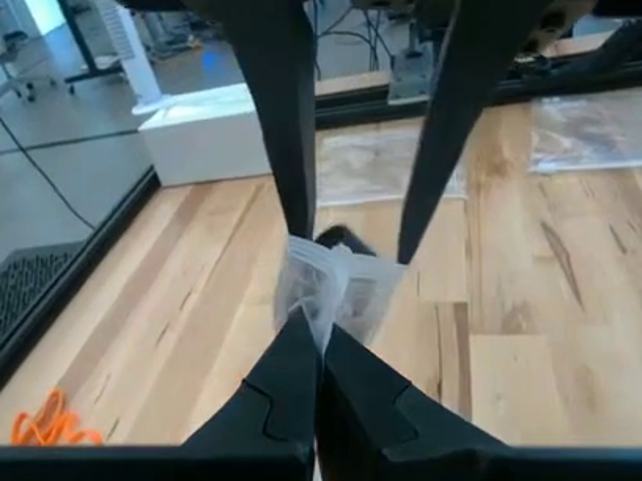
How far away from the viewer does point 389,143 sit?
1.915 ft

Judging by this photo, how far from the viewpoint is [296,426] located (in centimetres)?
6.1

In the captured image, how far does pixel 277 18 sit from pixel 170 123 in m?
0.475

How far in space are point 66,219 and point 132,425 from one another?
2.212 metres

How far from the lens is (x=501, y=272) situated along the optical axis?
38.7cm

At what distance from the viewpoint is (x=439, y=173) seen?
0.139m

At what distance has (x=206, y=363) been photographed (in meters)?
0.369

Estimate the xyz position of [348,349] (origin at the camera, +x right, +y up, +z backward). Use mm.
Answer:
(5, -19, -88)

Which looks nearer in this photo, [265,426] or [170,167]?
[265,426]

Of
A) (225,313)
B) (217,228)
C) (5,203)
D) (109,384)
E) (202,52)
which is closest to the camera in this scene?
(109,384)

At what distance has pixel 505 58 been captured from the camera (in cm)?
12.9

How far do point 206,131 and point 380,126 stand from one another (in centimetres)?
20.6

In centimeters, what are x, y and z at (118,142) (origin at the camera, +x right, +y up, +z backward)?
(-119.8, 58.4, -292.5)

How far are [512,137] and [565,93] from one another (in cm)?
10.1

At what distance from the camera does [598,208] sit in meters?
0.424

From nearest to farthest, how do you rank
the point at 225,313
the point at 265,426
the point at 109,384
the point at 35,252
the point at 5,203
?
the point at 265,426 → the point at 109,384 → the point at 225,313 → the point at 35,252 → the point at 5,203

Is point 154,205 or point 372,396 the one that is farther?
point 154,205

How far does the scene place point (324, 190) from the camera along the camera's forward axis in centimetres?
53.2

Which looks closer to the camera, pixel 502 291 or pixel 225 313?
pixel 502 291

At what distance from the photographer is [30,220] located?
233.8 cm

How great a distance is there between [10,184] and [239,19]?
10.533ft

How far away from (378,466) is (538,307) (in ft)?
1.057

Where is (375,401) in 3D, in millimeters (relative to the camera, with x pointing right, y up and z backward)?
(7, -22, -69)
